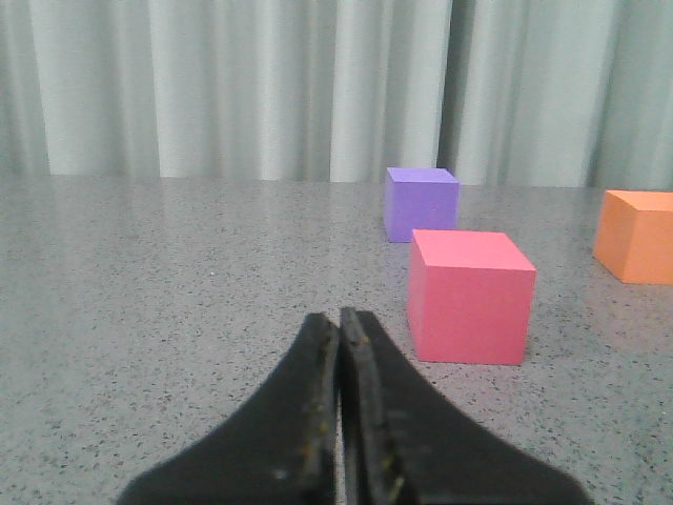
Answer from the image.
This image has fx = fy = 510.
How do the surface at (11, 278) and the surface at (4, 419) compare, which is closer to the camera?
the surface at (4, 419)
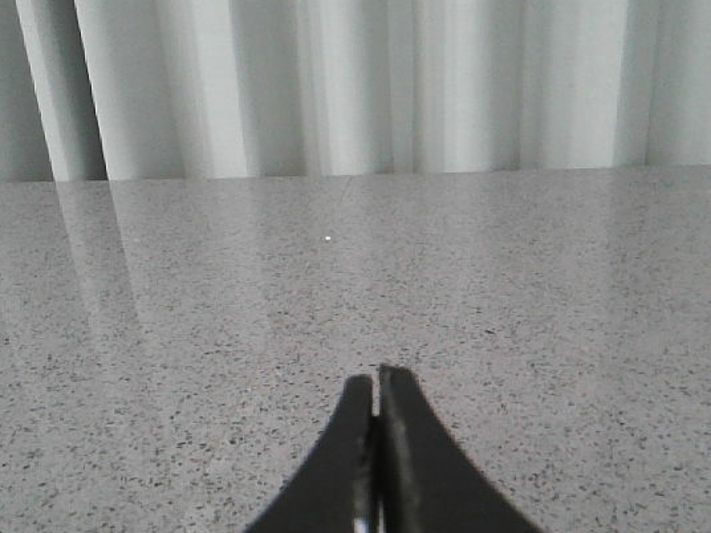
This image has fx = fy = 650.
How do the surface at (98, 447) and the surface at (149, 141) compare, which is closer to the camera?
the surface at (98, 447)
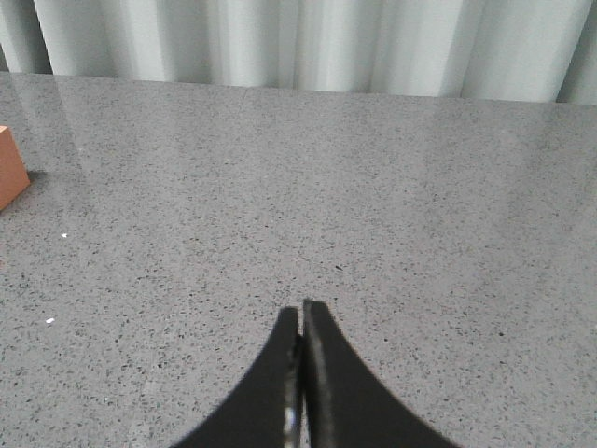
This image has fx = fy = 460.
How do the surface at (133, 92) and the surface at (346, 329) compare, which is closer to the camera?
the surface at (346, 329)
